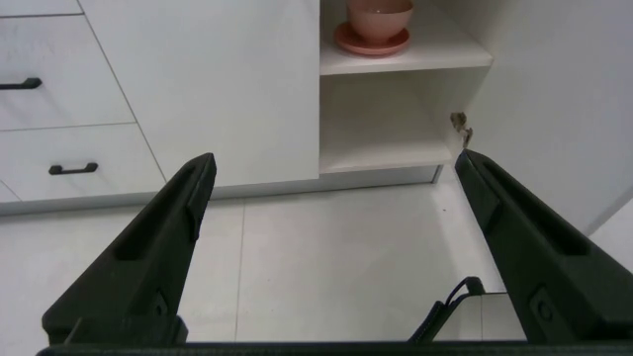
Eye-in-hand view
Of the two, the spot at pixel (x=383, y=30) and the spot at pixel (x=471, y=233), the farther is the spot at pixel (x=471, y=233).
From the viewpoint of this photo, the spot at pixel (x=316, y=307) is 72.2 centimetres away.
Between the spot at pixel (x=397, y=107) and the spot at pixel (x=516, y=169), the one that lies farther from the camera is the spot at pixel (x=397, y=107).
The picture puts the spot at pixel (x=375, y=35) at a depth of 69.0 centimetres.
